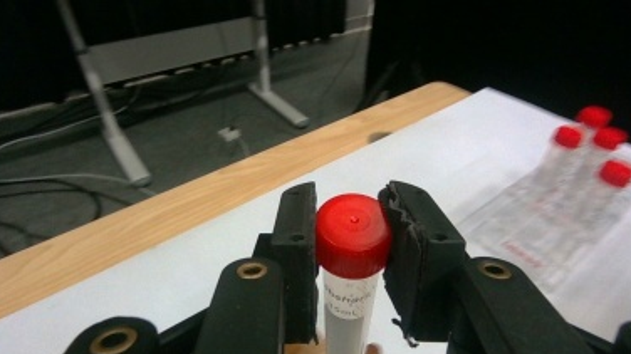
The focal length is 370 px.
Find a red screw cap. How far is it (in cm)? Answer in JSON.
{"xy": [616, 171], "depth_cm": 25.8}
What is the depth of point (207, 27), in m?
1.58
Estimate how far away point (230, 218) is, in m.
0.39
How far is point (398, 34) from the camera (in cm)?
139.3
